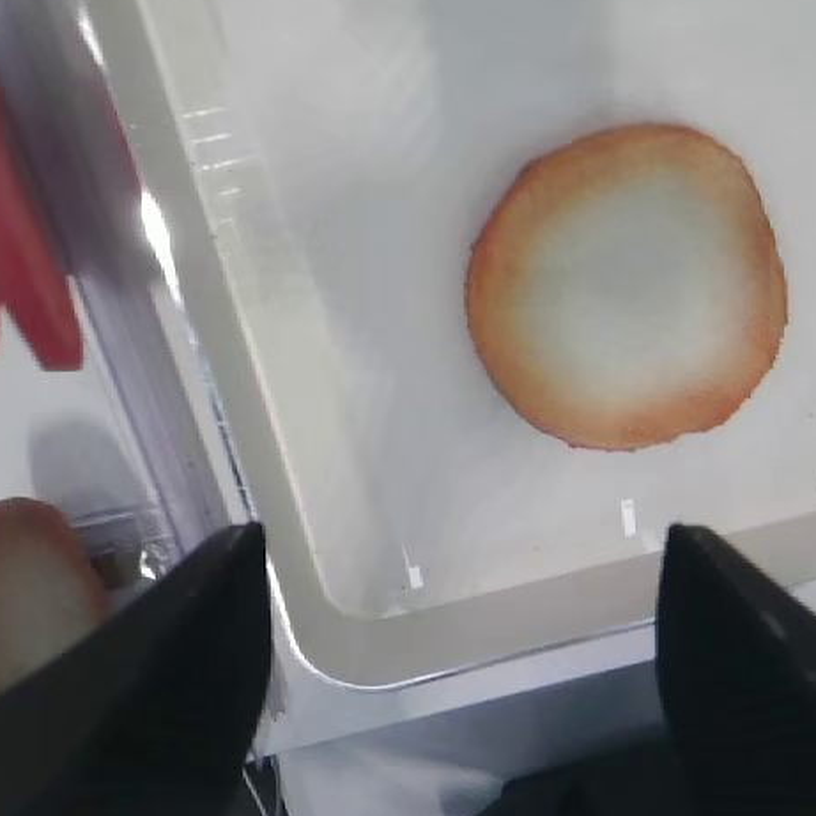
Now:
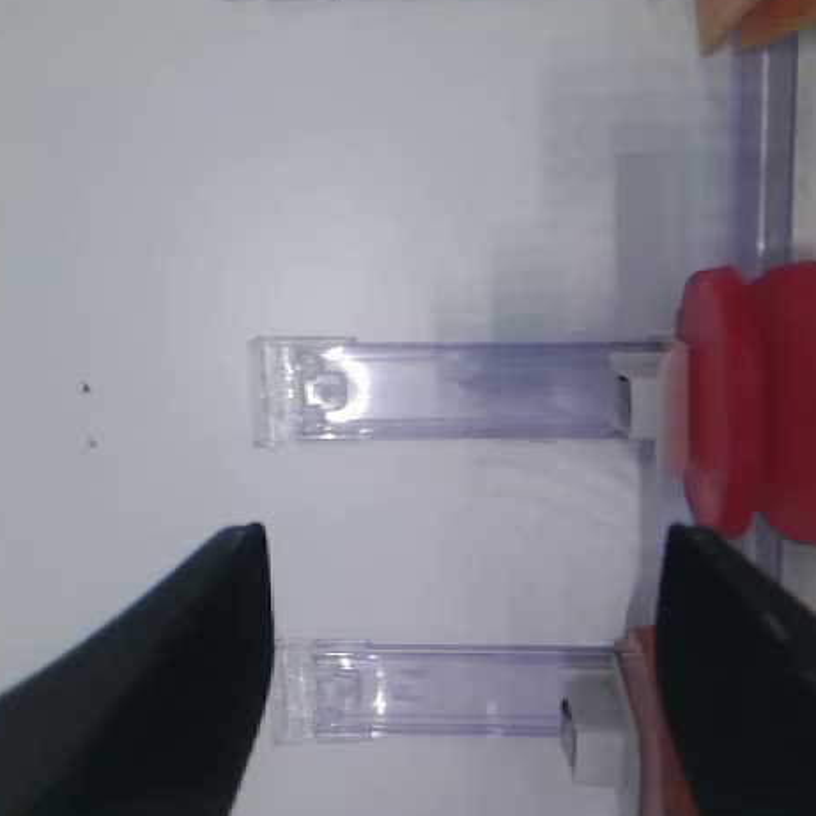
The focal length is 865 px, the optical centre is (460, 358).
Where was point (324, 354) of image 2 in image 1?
out of view
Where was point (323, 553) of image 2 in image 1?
out of view
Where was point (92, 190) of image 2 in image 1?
out of view
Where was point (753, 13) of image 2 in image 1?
out of view
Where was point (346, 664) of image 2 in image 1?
out of view
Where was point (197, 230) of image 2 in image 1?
out of view
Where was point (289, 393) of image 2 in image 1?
out of view
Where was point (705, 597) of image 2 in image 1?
on the gripper
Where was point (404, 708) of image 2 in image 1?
out of view
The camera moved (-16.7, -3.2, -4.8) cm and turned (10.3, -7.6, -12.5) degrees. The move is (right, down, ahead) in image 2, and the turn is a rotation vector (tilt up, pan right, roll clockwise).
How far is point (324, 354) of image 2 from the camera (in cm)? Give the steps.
In image 1: out of view, so can't triangulate
Depth by eye ~ 30.9 cm
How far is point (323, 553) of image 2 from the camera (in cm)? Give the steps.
In image 1: out of view, so can't triangulate
Depth by eye ~ 32.1 cm
